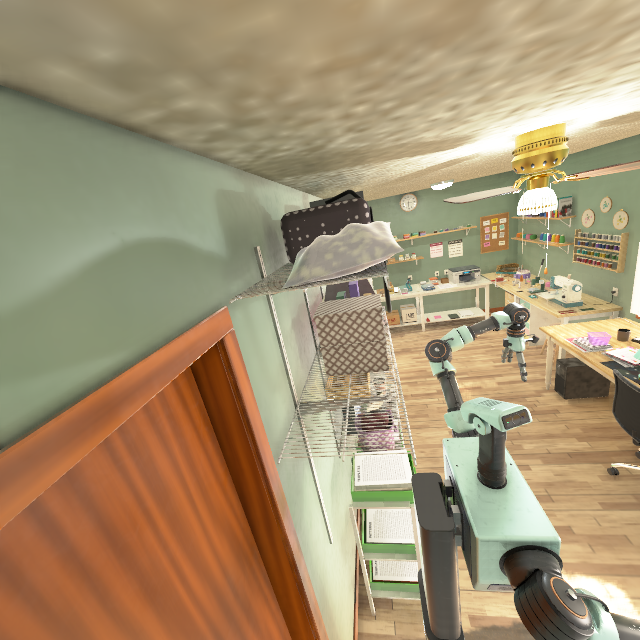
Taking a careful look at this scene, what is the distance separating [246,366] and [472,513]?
0.667 m

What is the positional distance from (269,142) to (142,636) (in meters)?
1.002

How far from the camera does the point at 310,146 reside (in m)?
0.821

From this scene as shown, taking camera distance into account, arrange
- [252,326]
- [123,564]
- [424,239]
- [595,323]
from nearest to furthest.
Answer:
1. [123,564]
2. [252,326]
3. [595,323]
4. [424,239]

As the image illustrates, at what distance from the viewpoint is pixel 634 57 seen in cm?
63.4

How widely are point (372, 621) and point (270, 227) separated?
2.260 meters

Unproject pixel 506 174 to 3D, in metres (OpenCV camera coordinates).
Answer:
(3.092, -2.412, 4.815)

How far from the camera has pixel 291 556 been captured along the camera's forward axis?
902 millimetres

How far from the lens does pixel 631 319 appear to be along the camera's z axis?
3.027 metres

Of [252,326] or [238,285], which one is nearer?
[238,285]

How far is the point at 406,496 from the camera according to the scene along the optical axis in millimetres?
1415

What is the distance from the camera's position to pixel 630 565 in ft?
5.633

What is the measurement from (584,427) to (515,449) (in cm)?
72.0

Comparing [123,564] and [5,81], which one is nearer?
[5,81]

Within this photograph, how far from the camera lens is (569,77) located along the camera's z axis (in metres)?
0.679

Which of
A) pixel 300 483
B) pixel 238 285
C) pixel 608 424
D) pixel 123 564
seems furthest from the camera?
pixel 608 424

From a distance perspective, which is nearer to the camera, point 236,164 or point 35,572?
point 35,572

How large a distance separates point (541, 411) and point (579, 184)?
275.6cm

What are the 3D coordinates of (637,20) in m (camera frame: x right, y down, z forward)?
(0.510, -0.481, 0.467)

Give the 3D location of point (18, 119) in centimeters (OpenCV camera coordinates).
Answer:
(-34.3, -22.8, 33.0)

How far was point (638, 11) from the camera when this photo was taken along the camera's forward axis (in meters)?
0.439

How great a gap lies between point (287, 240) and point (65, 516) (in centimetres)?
87.0

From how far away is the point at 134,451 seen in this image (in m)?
0.515
